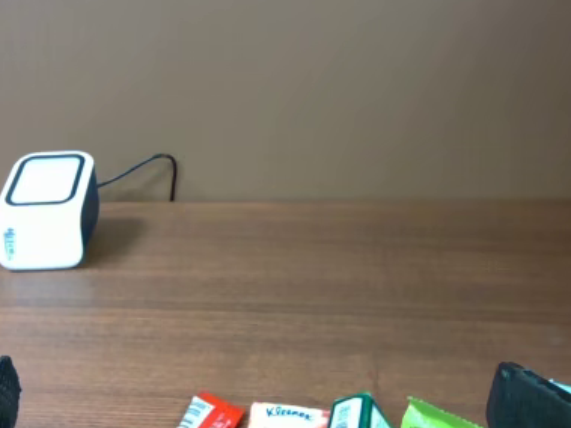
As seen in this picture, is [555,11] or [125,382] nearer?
[125,382]

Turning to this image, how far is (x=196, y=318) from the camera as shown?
1.372ft

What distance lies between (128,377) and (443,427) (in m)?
0.216

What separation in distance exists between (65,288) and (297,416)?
27.8 cm

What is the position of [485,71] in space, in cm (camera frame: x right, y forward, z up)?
(23.4, 58.3, 16.7)

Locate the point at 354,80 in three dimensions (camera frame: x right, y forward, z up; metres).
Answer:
(0.081, 0.584, 0.159)

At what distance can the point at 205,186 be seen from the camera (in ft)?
2.103

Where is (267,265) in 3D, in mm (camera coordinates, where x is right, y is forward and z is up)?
(-19, 496, -52)

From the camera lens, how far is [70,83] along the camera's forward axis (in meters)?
0.577

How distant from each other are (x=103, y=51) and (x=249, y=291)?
1.111 feet

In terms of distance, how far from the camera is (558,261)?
510 mm

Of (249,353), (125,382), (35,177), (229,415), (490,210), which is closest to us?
(229,415)

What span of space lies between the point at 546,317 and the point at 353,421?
24.6 cm

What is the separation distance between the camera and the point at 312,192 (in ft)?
2.124

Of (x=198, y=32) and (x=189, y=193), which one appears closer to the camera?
(x=198, y=32)

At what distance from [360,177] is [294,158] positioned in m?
0.090

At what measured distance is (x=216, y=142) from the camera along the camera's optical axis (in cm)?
61.5

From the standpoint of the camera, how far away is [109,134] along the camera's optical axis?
0.607 m

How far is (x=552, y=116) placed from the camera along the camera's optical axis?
60.9cm

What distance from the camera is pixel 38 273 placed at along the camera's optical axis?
476mm

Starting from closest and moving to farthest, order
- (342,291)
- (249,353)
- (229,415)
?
(229,415) → (249,353) → (342,291)

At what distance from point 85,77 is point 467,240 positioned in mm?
483

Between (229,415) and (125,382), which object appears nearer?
(229,415)
